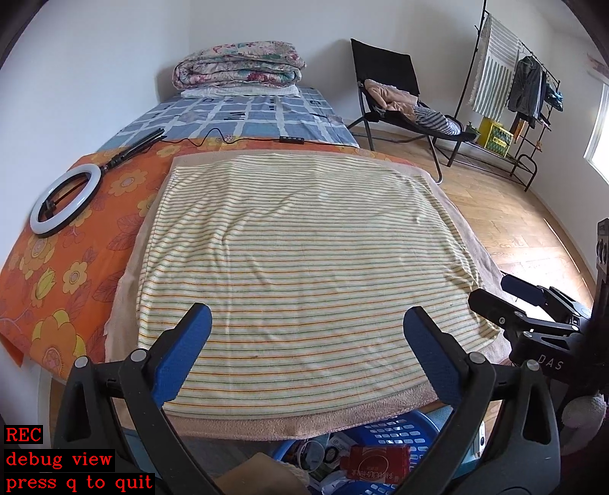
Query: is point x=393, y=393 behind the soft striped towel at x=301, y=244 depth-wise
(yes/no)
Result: No
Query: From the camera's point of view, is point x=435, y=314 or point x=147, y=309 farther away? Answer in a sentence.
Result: Point x=435, y=314 is farther.
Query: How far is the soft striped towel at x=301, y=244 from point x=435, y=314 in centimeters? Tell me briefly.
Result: Somewhere around 21.6 cm.
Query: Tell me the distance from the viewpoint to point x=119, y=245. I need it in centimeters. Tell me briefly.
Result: About 29.2 cm.
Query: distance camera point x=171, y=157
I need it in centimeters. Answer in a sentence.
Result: I'd estimate 48.4 cm.
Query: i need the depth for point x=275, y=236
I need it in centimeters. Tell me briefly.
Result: Estimated at 33.2 cm.
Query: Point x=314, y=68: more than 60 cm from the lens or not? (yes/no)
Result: Yes
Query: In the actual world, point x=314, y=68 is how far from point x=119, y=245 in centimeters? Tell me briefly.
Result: Roughly 173.3 cm in a straight line.
